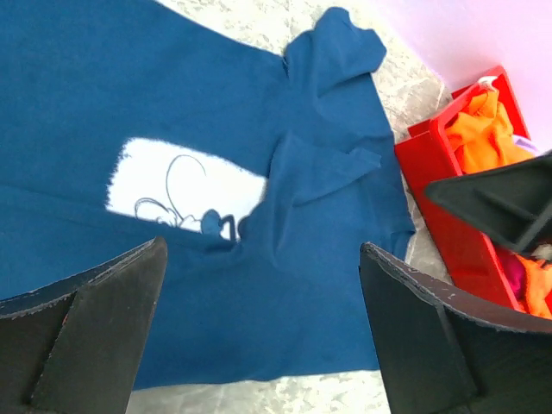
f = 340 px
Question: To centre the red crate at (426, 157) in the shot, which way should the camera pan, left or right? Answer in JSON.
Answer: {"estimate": "right"}

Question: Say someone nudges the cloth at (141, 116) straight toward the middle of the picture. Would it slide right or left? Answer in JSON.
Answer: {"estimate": "right"}

